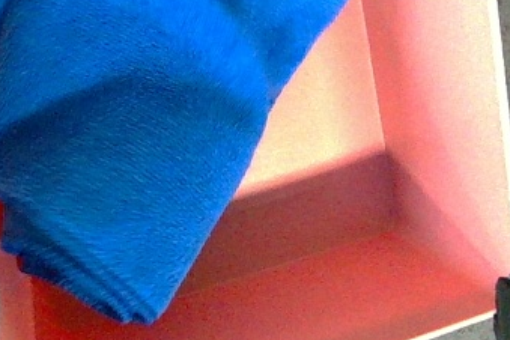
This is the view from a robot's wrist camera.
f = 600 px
(1) how far sideways is the bin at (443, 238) from the tool tip
[inches]
Solution: right: 5.1
(2) Is the gripper going to be short of the bin even after moving 10 inches in the direction it points?
Solution: no
(3) After going 10 inches forward, am I still short of the towel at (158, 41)?
Solution: no
(4) The gripper must shift which way to line up with the towel, left or right?
Solution: left
